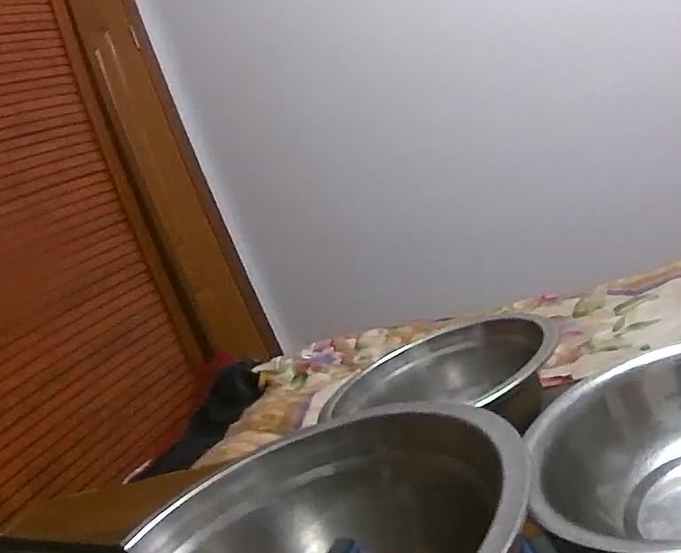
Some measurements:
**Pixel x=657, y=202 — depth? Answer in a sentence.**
The camera is separated from pixel x=657, y=202 by 76.3 inches.

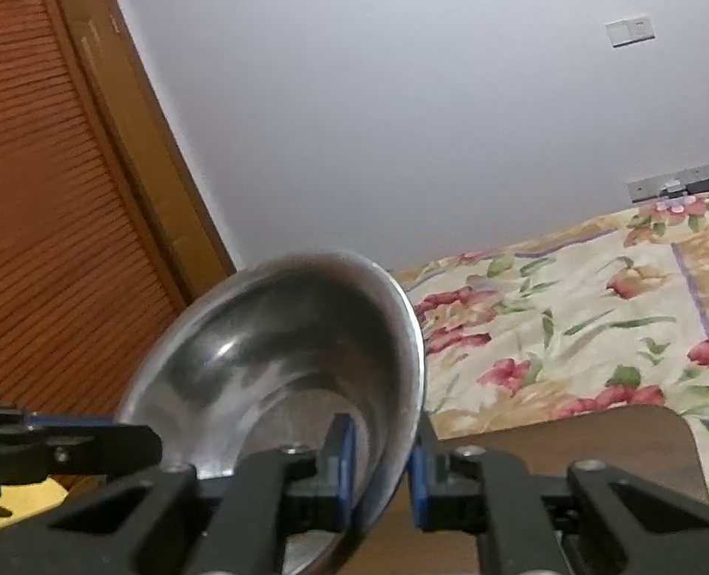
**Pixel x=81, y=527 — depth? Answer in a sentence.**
The camera is separated from pixel x=81, y=527 by 2.8 inches.

